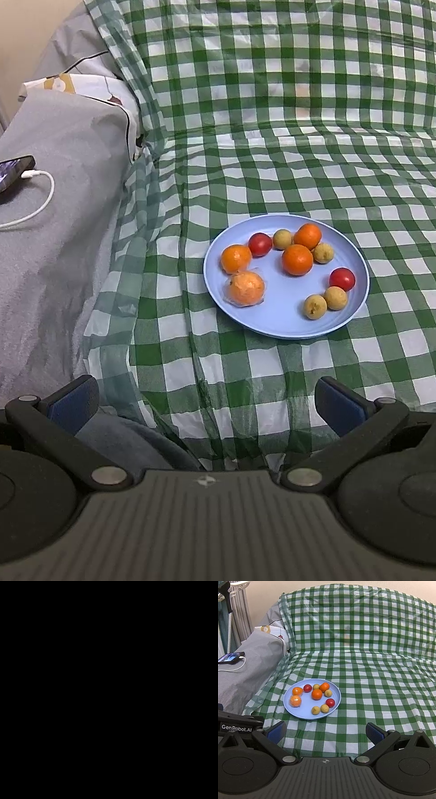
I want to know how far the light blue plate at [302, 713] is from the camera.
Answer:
around 15.4 inches
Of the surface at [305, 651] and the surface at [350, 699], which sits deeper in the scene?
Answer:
the surface at [305, 651]
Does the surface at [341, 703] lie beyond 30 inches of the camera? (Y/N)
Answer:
N
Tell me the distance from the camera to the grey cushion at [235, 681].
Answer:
around 13.5 inches
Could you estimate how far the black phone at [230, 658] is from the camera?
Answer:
around 14.9 inches
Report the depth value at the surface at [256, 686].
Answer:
around 17.8 inches
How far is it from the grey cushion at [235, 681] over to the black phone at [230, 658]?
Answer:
around 5.1 inches
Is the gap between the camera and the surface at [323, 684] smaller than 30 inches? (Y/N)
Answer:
Y
